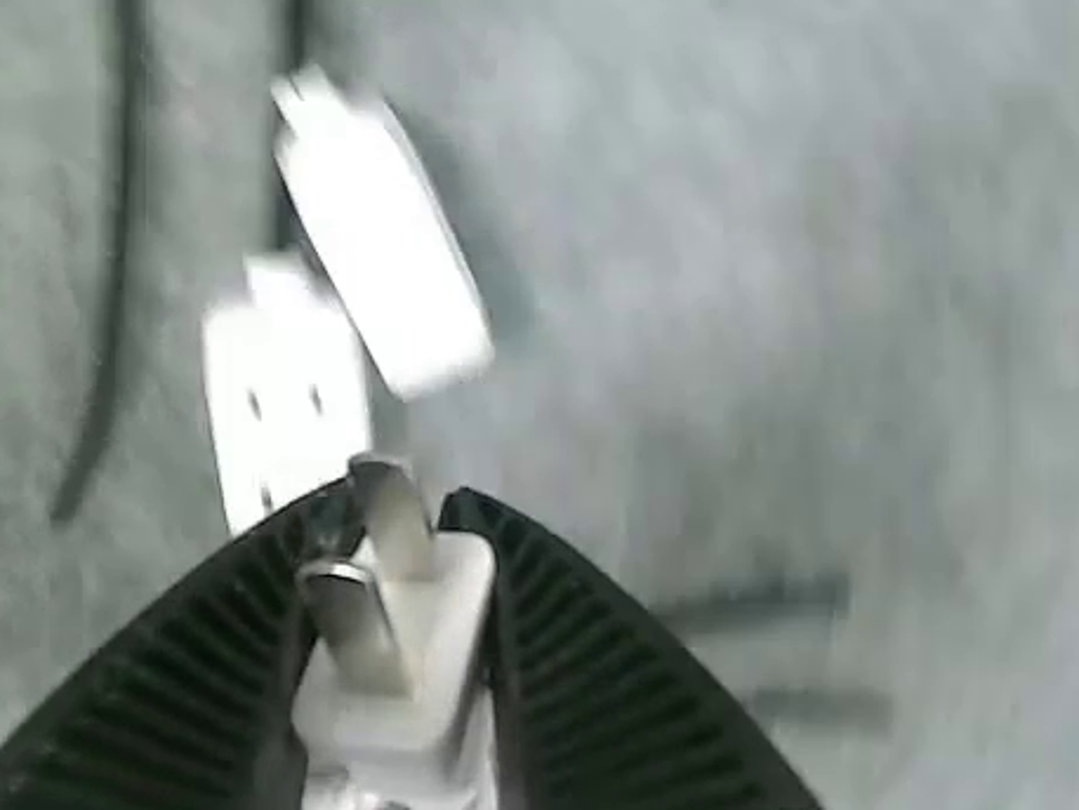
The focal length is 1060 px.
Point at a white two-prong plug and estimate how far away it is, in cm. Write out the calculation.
Pixel: (394, 700)
Edge pixels: (306, 668), (478, 666)
Apparent size = √((478 - 306)² + (668 - 666)²) = 172 px
Actual size ≈ 1.7 cm
Distance from the camera = focal length · actual size / apparent size = 1060 · 1.7 / 172 = 10.5 cm
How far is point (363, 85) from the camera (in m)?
0.200
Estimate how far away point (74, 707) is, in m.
0.090
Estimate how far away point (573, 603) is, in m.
0.108
